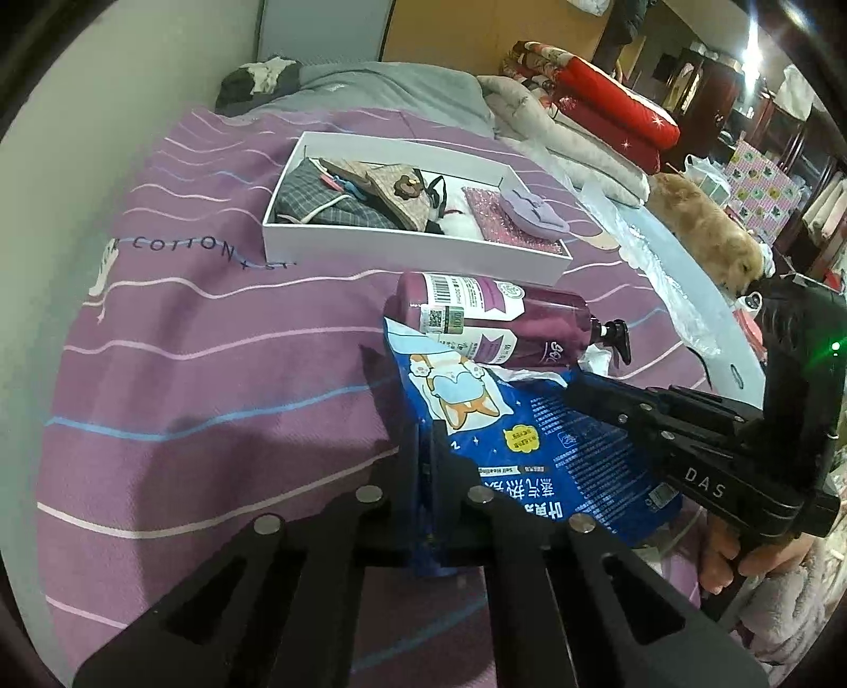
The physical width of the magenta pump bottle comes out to 0.052 m.
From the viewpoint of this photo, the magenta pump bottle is 0.187 m away.
